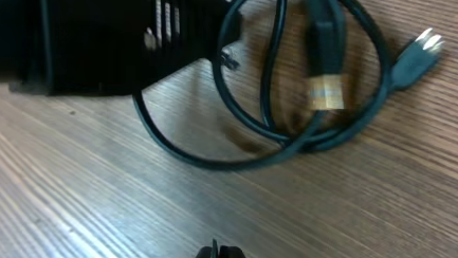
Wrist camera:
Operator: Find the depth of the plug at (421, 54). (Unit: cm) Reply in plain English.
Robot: The plug at (421, 54) is at a depth of 15.8 cm.
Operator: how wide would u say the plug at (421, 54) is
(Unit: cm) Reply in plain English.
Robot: In reality, the plug at (421, 54) is 1.4 cm wide.
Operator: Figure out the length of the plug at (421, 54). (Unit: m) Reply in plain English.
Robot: The true length of the plug at (421, 54), not its pixel size, is 0.032 m.
